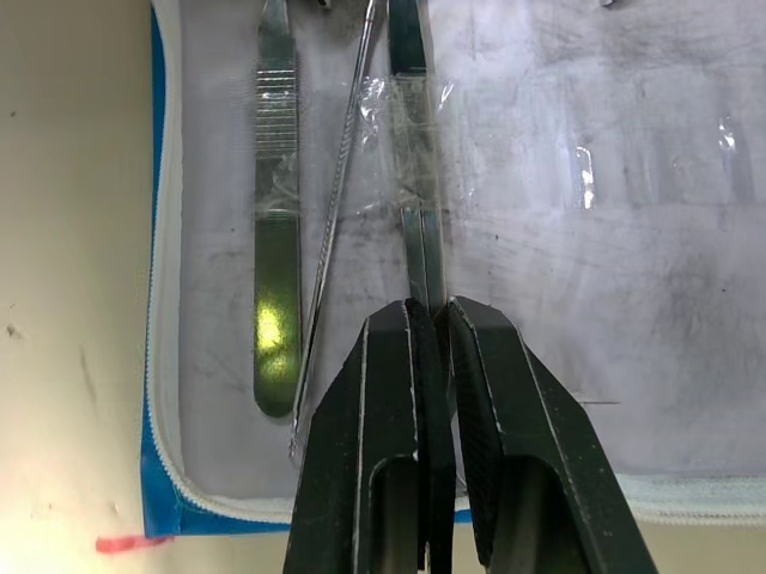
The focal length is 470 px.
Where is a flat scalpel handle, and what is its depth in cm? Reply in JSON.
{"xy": [273, 239], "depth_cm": 11.5}
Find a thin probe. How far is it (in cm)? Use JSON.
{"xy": [336, 201], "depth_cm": 11.6}
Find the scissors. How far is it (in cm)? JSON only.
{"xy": [413, 179], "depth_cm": 11.5}
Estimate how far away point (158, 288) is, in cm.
11.7
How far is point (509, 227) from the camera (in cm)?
11.7
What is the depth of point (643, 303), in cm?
11.6
